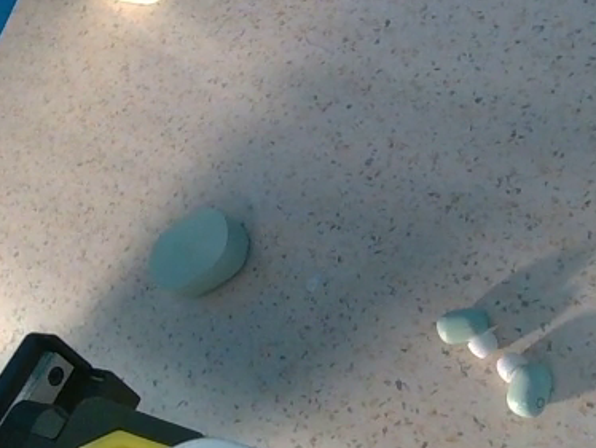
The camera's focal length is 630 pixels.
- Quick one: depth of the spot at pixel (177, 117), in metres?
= 0.432
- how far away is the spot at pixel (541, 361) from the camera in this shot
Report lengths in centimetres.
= 25.2
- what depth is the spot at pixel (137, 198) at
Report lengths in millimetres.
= 427
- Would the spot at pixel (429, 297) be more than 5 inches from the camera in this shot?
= yes
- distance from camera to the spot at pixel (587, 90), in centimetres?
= 28.0
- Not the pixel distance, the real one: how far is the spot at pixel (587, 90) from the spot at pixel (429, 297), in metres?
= 0.117
